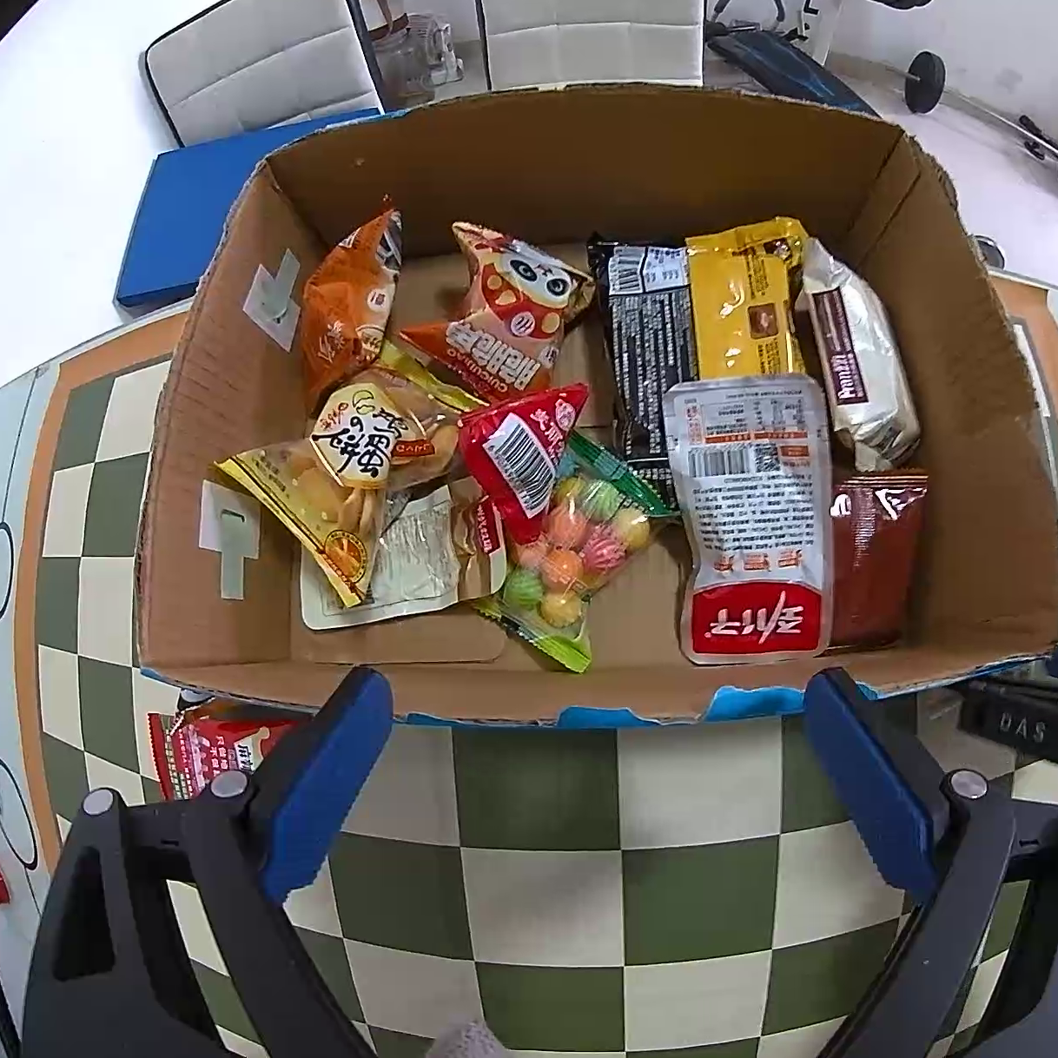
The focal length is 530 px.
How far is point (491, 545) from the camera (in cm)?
21.1
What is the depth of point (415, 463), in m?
0.217
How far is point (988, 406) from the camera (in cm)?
16.7
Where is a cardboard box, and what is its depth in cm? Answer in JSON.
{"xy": [623, 162], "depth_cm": 21.4}
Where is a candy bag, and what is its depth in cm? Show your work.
Position in the image: (603, 514)
Edges: (527, 641), (627, 467)
Span in pixels = sqrt((627 - 527)^2 + (641 - 467)^2) = 201 px
True span: about 8.2 cm
Depth = focal length * true span / span in pixels = 530 * 8.2 / 201 = 21.6 cm
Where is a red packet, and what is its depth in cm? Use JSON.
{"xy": [512, 444], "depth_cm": 18.0}
